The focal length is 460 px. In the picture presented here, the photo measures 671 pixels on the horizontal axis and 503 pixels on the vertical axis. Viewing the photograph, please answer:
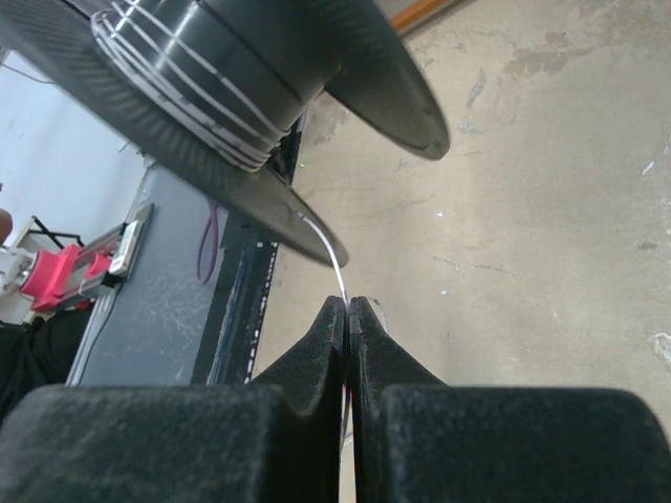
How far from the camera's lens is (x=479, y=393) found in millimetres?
33

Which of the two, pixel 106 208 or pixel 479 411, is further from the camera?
pixel 106 208

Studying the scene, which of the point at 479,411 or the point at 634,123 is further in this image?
the point at 634,123

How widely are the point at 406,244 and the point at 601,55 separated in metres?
0.21

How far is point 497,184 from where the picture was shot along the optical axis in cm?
35.1

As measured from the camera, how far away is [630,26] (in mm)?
321

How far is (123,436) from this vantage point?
3.2cm

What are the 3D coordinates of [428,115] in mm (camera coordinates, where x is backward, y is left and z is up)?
(-164, -34, 49)

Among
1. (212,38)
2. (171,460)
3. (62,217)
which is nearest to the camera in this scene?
(171,460)

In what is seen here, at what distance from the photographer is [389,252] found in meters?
0.41

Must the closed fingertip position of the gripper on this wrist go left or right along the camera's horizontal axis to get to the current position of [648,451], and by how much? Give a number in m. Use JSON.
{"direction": "right", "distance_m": 0.018}

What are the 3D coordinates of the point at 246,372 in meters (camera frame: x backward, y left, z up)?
(-0.482, 0.093, -0.128)

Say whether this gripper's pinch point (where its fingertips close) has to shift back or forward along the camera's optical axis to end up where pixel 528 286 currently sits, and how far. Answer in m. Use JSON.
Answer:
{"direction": "forward", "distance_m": 0.148}

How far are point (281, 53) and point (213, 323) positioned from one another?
0.46m

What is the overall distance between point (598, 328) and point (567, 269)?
0.141 feet

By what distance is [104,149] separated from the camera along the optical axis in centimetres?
291.2

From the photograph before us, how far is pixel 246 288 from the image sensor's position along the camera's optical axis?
547 mm

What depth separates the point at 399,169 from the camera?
0.44m

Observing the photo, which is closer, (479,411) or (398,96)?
(479,411)

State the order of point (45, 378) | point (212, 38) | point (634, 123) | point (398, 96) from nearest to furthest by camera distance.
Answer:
point (212, 38) → point (398, 96) → point (634, 123) → point (45, 378)

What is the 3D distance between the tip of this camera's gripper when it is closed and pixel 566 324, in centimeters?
18.4

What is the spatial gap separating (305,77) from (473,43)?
344mm

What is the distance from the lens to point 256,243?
576 millimetres

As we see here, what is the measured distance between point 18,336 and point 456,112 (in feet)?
4.03

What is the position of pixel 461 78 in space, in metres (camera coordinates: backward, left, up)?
(-0.431, -0.121, 0.165)

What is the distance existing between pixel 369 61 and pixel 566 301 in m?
0.20

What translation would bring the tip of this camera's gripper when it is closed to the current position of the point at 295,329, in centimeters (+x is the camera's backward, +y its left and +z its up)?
(-30.5, 4.4, -6.0)
